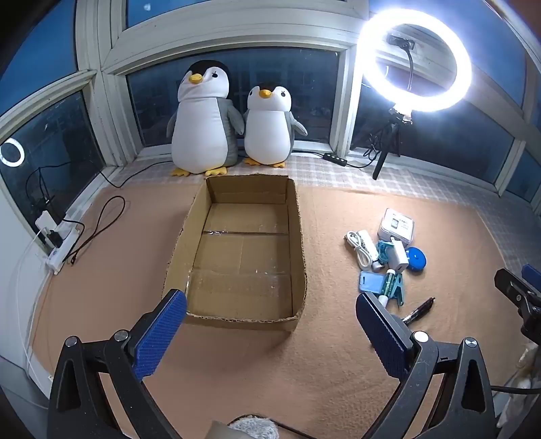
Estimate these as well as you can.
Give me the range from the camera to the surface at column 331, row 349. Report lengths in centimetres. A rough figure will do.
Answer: 23 centimetres
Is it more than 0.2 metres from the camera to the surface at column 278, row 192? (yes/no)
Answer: Yes
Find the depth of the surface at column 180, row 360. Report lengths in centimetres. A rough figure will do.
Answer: 22 centimetres
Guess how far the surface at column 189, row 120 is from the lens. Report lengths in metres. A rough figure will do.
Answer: 0.41 metres
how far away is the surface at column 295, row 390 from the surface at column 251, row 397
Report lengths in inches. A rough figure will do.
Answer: 2 inches
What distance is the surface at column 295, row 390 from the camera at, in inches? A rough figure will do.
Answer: 8 inches
